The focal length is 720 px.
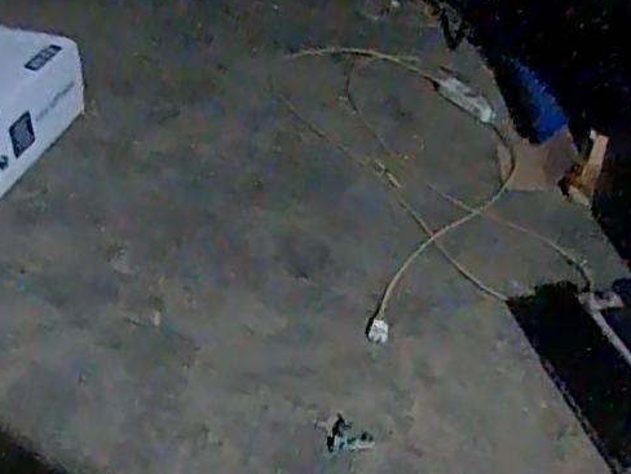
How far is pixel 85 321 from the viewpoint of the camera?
4.000 feet

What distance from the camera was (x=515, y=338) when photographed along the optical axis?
1266mm

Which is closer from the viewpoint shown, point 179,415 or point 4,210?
point 179,415

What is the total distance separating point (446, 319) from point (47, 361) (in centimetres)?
69.2

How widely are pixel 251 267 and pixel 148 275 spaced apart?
19.8cm

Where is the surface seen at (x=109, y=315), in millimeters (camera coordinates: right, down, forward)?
(-361, 138, 1239)

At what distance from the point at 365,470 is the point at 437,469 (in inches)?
4.36

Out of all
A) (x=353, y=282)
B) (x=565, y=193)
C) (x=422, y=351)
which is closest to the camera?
(x=422, y=351)

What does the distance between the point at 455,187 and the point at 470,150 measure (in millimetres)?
103

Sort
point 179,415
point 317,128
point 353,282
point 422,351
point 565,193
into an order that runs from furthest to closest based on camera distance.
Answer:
point 317,128
point 565,193
point 353,282
point 422,351
point 179,415

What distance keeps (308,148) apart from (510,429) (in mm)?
837

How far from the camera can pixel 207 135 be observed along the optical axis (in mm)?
1748

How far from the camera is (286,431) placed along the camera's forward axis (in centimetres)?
108.2

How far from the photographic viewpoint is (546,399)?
1.176 meters

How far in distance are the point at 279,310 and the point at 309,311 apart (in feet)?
0.178

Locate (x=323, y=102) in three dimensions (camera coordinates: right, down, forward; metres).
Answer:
(0.019, -0.347, 1.926)

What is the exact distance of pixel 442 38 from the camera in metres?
1.943

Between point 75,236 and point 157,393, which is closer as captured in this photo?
point 157,393

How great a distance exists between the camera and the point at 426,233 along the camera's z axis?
1.517m

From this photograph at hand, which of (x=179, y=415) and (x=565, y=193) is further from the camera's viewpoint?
(x=565, y=193)

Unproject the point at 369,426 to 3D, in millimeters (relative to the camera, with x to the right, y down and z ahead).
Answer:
(81, 293, 1096)

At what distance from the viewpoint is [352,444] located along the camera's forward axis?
3.486 feet

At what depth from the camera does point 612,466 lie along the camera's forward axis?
1.087 meters
